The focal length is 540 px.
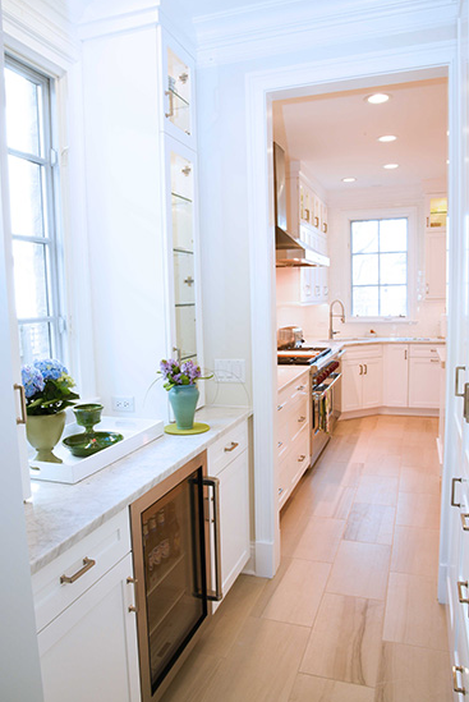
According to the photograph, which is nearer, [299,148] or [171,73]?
[171,73]

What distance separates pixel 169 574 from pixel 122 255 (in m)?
1.40

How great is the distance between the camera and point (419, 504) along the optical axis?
3797 mm

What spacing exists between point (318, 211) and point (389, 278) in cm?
138

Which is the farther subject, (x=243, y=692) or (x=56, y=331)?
(x=56, y=331)

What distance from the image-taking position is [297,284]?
5760mm

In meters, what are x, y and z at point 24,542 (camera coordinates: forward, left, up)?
(1.07, 0.42, -0.38)

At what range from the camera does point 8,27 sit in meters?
2.05

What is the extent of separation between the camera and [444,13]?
2.30 m

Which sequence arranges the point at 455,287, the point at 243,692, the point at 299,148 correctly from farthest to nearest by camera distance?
the point at 299,148 → the point at 455,287 → the point at 243,692

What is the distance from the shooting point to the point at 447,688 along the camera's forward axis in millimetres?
2029

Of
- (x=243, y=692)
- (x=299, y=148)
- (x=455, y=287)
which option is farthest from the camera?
(x=299, y=148)

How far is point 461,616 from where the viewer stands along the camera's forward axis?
1676mm

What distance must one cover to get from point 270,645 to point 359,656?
370mm

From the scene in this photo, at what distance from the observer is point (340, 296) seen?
23.4 feet

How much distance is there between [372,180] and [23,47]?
4.99 meters

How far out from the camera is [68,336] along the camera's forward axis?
2474mm

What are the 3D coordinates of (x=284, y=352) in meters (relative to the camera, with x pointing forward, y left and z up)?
(5.27, -0.49, -0.01)

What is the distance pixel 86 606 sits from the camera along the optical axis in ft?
4.69

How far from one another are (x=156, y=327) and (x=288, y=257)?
2503 mm

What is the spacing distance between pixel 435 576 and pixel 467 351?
64.3 inches

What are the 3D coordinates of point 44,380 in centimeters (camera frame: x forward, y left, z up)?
(182, 65, -10)

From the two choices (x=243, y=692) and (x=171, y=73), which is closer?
(x=243, y=692)
